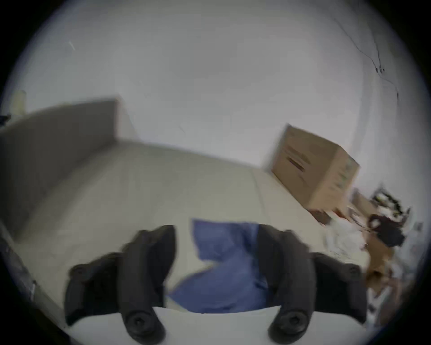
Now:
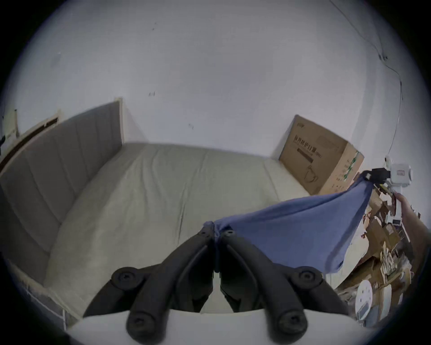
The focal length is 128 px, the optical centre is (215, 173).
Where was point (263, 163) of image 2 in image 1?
[251, 171]
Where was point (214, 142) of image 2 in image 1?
[203, 147]
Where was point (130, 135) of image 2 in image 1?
[124, 133]
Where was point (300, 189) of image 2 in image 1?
[291, 200]
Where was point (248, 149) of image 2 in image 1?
[237, 157]
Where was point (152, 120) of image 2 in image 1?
[146, 121]
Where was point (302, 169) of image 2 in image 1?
[292, 178]
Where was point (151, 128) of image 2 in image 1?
[144, 130]
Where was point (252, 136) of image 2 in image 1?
[241, 144]
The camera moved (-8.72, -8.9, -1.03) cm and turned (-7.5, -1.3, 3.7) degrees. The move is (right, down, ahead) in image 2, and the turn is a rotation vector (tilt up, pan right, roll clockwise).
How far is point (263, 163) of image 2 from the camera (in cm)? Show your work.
Same point in image 1: (251, 171)
Lens distortion: small
Corrected for the turn = (251, 171) rotated by (7.5, 1.3, -3.7) degrees = (254, 152)
Parallax in y = 152 - 163 = -11 px
Pixels from centre = 152 - 173 = -21 px
Depth = (focal length * move down - pixels from centre * move ahead) / parallax = (128 * (-8.9) - (-21) * (-1.03)) / (-11) = (-1139.2 - 21.63) / (-11) = -1160.83 / (-11) = 105.5 cm
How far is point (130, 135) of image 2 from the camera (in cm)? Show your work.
Same point in image 1: (124, 133)
Lens distortion: too large to triangulate
Estimated depth ~ 89.8 cm
